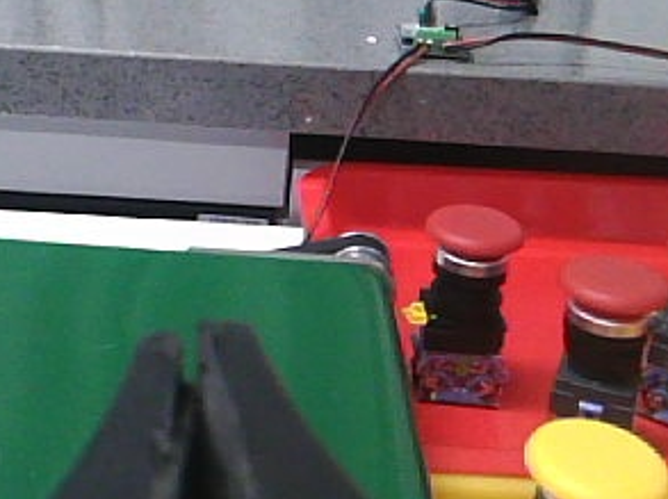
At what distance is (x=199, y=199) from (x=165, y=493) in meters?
0.537

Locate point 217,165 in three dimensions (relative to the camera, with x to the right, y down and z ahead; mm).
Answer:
(-62, -45, 603)

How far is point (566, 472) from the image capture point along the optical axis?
322mm

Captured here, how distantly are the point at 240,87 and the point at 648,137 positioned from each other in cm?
20.7

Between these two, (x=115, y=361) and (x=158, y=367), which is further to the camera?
(x=115, y=361)

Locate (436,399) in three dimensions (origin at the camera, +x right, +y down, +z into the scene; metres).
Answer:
(0.040, 0.060, 0.478)

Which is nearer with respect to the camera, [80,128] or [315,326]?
[315,326]

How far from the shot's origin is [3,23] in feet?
1.935

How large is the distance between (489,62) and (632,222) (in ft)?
0.375

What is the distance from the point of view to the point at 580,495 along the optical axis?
0.317 metres

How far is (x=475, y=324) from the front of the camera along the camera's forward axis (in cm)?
46.4

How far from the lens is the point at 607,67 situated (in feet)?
1.964

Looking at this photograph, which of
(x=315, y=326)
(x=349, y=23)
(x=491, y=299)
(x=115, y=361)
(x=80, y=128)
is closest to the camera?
(x=115, y=361)

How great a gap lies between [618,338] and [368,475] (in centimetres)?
13.6

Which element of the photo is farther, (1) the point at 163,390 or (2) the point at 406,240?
(2) the point at 406,240

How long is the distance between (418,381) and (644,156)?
0.673 ft

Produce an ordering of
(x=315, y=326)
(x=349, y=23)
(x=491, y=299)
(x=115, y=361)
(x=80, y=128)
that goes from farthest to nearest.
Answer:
(x=349, y=23), (x=80, y=128), (x=491, y=299), (x=315, y=326), (x=115, y=361)

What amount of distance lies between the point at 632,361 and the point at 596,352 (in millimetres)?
13

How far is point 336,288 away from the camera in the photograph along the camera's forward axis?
0.414 m

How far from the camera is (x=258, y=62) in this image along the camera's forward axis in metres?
0.567

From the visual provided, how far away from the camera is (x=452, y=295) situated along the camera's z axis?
0.460 metres

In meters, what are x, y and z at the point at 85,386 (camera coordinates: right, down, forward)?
(-0.076, 0.042, 0.346)

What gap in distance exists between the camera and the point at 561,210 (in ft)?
2.023
